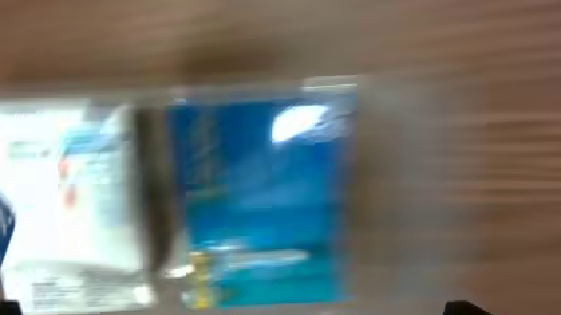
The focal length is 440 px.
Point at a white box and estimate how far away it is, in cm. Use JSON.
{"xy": [62, 213], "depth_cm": 22.2}
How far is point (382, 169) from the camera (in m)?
0.251
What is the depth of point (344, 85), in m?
0.241
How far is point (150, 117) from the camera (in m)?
0.251
